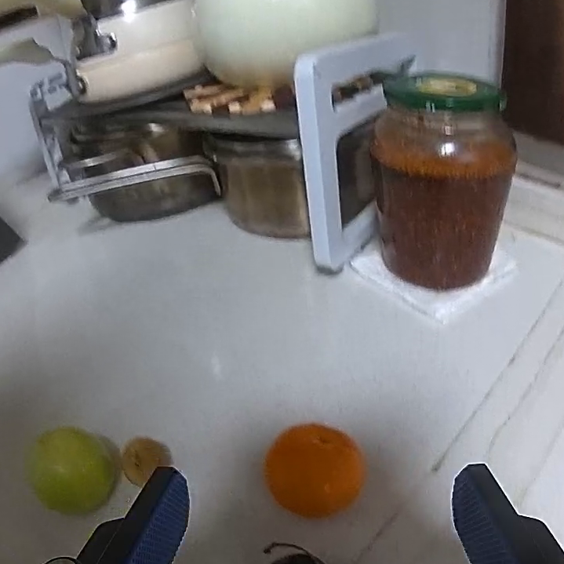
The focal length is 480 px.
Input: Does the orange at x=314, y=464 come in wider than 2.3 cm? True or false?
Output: True.
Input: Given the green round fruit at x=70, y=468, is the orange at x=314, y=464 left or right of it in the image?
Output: Right.
